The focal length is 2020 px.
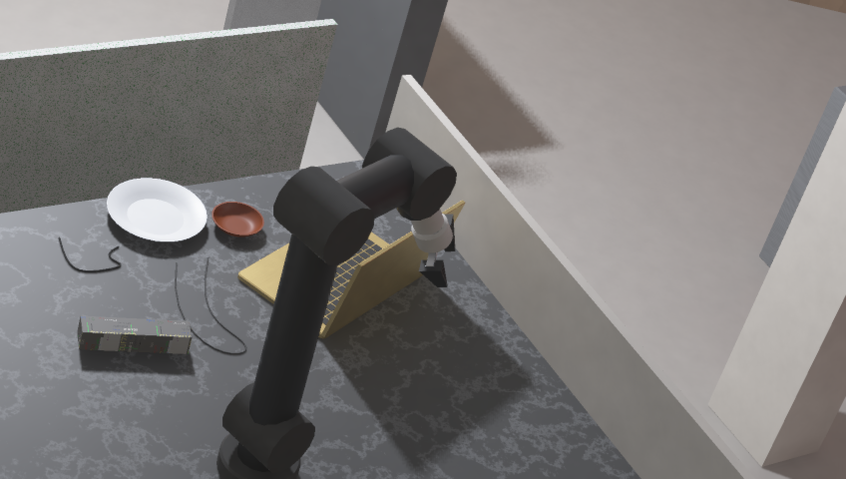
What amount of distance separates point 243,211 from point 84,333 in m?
0.521

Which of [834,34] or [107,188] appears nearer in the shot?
[107,188]

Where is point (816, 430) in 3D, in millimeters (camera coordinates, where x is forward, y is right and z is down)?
(5134, 999, 485)

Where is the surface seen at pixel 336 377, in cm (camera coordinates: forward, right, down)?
(354.6, -15.1, 24.2)

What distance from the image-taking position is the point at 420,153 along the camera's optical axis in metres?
3.164

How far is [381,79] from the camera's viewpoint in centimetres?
558.2

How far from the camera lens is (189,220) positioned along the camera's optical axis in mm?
3775

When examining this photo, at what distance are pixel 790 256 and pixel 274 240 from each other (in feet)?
5.275

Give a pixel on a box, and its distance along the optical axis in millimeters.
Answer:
[134, 334], 3443 millimeters

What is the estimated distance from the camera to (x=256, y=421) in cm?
321.3

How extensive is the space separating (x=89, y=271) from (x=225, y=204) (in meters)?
0.338

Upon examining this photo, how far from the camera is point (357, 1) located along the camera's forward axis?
5628 millimetres

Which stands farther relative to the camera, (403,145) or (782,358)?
(782,358)

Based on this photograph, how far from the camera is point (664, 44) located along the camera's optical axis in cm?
666.5

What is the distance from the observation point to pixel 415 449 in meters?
3.452

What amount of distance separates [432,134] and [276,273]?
1.485 feet

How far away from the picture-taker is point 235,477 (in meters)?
3.253

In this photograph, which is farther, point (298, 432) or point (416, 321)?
point (416, 321)
